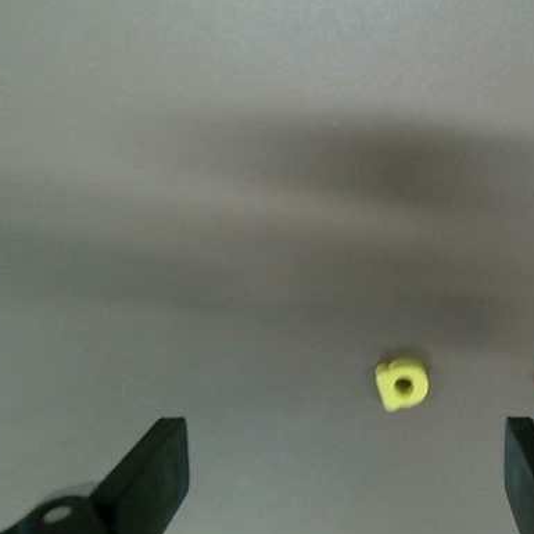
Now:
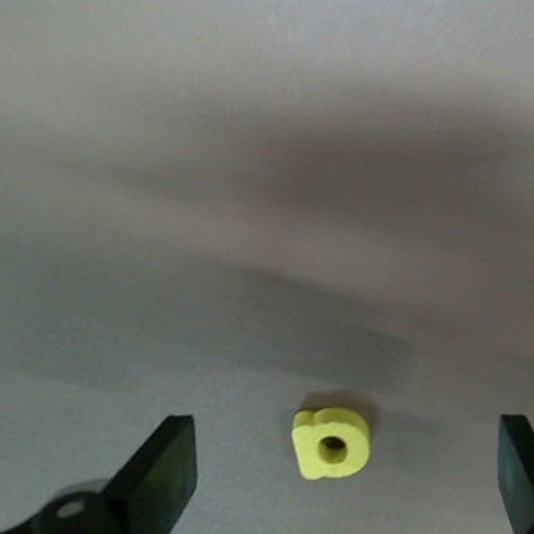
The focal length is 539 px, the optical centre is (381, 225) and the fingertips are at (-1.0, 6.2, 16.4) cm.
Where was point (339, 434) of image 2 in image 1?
[407, 376]
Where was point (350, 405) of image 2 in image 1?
[411, 355]
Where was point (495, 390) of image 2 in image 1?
[507, 330]
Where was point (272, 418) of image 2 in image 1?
[361, 371]
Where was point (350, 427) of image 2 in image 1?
[414, 370]
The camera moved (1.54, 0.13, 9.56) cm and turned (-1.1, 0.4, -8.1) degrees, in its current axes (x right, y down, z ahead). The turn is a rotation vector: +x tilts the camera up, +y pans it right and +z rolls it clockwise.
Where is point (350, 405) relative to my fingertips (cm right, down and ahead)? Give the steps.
Match in image 1: (411, 355)
Lens distortion: small
Corrected for the turn = (411, 355) rotated by (1.1, -0.4, 8.1) degrees = (389, 347)
Shift in y = 347 - 405 = -58 px
Pixels from centre = 347 - 225 = 122 px
Depth = (focal length · move down - pixels from centre · move ahead) / shift = (539 · 0.13 - 122 · 9.56) / (-58) = (70.07 - 1166.32) / (-58) = -1096.25 / (-58) = 18.9 cm
Right of the camera = (x - centre x) · depth / focal length = (350 - 381) · 18.9 / 539 = -1.1 cm
Down from the camera = (y - centre y) · depth / focal length = (405 - 225) · 18.9 / 539 = 6.3 cm
From the fingertips = (right, down, depth) - fingertips = (-1.1, 6.3, 18.9) - (-1.0, 6.2, 16.4) = (-0.1, 0.1, 2.5) cm
Between the fingers? no
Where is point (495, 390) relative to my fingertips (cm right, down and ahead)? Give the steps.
Match in image 1: (507, 330)
Lens distortion: small
Corrected for the turn = (507, 330) rotated by (1.1, -0.4, 8.1) degrees = (487, 336)
Shift in y = 336 - 390 = -54 px
Pixels from centre = 336 - 225 = 111 px
Depth = (focal length · move down - pixels from centre · move ahead) / shift = (539 · 0.13 - 111 · 9.56) / (-54) = (70.07 - 1061.16) / (-54) = -991.09 / (-54) = 18.4 cm
Right of the camera = (x - centre x) · depth / focal length = (495 - 381) · 18.4 / 539 = 3.9 cm
Down from the camera = (y - centre y) · depth / focal length = (390 - 225) · 18.4 / 539 = 5.6 cm
From the fingertips = (right, down, depth) - fingertips = (3.9, 5.6, 18.4) - (-1.0, 6.2, 16.4) = (4.9, -0.6, 2.0) cm
Between the fingers? no
